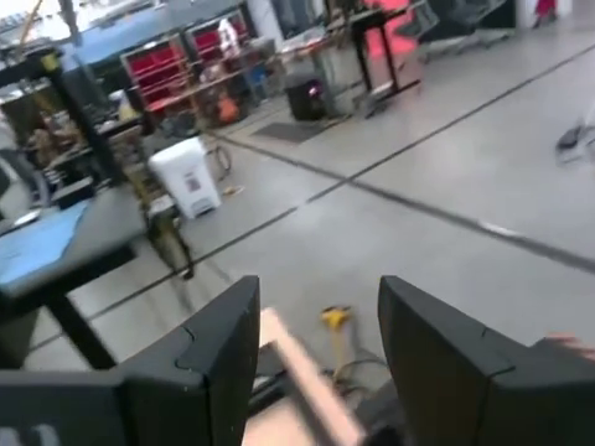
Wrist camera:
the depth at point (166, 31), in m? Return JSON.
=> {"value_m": 4.96}
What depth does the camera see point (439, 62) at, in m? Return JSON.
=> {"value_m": 5.15}
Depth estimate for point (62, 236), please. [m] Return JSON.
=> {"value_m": 0.85}
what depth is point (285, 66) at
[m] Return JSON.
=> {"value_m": 4.68}
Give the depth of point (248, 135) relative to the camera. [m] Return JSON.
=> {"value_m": 5.00}
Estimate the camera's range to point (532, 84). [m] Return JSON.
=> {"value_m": 3.58}
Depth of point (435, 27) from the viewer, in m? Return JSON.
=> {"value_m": 4.83}
